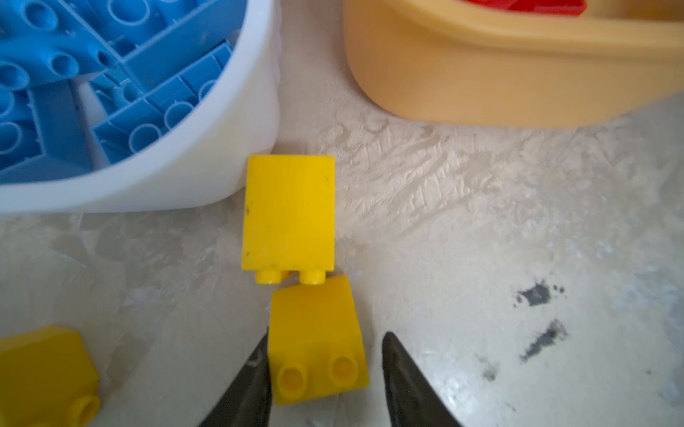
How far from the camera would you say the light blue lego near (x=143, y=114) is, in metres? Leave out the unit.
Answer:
0.100
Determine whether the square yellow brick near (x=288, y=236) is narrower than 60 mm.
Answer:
Yes.
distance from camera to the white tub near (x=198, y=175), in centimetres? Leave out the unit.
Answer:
7.1
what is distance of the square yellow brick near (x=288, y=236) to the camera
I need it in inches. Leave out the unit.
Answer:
3.2
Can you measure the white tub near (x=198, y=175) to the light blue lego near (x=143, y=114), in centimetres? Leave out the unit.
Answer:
5.5
